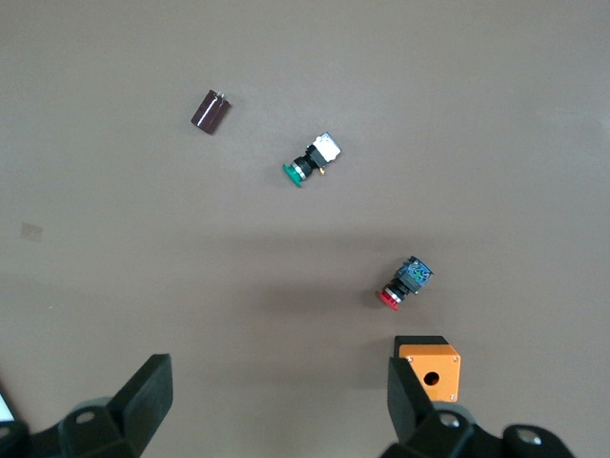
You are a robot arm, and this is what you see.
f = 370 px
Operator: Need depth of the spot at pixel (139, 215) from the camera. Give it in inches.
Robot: 21.0in.
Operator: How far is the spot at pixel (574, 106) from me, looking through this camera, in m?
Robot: 0.512m.
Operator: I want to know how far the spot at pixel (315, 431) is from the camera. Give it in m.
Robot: 0.590m.
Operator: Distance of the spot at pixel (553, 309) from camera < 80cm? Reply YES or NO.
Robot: YES.
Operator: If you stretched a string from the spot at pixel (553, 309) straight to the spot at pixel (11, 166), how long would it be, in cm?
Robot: 82.7cm.
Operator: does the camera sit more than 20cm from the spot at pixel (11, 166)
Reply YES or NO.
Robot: YES.
